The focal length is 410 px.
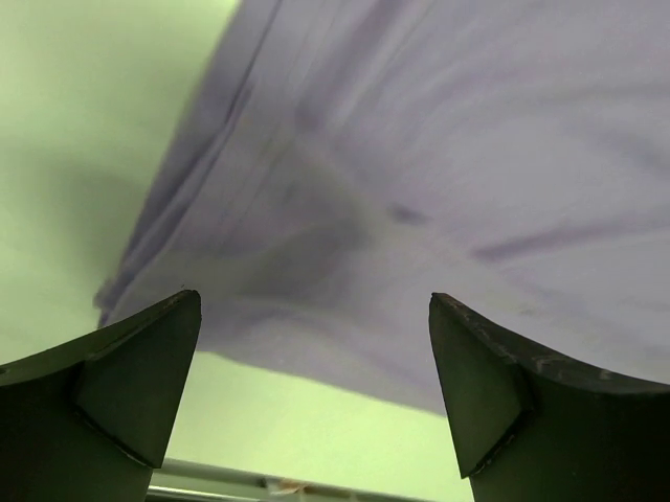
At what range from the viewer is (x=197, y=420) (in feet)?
0.839

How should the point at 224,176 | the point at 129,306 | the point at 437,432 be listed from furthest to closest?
the point at 437,432
the point at 129,306
the point at 224,176

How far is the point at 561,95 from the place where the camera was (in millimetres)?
179

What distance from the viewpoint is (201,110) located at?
158 millimetres

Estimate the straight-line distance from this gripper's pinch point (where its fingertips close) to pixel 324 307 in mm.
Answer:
74

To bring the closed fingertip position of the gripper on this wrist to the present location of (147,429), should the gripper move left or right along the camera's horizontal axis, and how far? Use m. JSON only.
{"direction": "left", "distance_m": 0.043}

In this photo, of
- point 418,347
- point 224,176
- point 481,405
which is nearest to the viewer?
point 481,405

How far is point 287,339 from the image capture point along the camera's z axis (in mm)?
230

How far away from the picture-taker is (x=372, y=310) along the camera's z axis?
229mm

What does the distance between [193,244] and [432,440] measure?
241mm

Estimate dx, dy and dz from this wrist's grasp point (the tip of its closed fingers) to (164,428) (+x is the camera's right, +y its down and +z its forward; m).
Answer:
(-0.042, 0.034, -0.029)

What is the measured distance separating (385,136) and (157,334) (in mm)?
120

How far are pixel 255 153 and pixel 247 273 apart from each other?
0.200ft

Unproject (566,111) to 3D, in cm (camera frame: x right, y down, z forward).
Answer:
(10.8, -6.5, 18.4)

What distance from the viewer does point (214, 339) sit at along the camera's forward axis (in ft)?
0.727

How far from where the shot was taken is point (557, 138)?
0.190 metres

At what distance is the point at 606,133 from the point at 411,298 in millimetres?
124

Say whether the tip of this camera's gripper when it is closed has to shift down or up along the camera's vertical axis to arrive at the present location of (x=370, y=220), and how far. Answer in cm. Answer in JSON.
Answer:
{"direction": "up", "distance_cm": 3.3}

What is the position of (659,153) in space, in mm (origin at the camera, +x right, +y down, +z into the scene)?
(167, -51, 204)

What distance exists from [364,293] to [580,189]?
123 millimetres

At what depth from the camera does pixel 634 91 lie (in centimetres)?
18.4

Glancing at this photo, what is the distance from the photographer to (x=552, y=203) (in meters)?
0.210

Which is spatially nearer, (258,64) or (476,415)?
(476,415)

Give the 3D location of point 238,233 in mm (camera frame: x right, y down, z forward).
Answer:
(-41, -10, 189)

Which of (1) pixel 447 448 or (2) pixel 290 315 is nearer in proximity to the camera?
(2) pixel 290 315

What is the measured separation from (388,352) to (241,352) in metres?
0.088

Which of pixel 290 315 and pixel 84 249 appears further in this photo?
pixel 290 315
